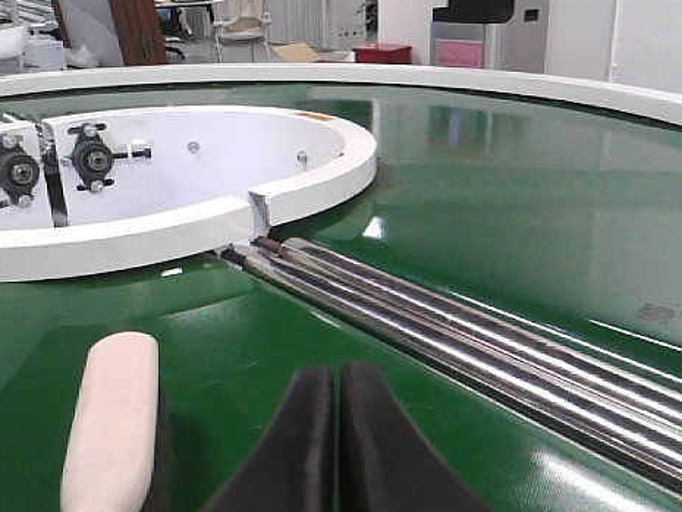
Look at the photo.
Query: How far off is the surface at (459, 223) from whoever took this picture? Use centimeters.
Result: About 74 cm.
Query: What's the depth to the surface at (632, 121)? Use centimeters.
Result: Its depth is about 118 cm.
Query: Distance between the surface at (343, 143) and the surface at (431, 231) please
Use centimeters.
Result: Just about 25 cm.
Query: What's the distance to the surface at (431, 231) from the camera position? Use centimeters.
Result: It's 72 cm away.
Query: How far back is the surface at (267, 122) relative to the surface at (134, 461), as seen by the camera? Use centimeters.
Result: It's 81 cm deeper.
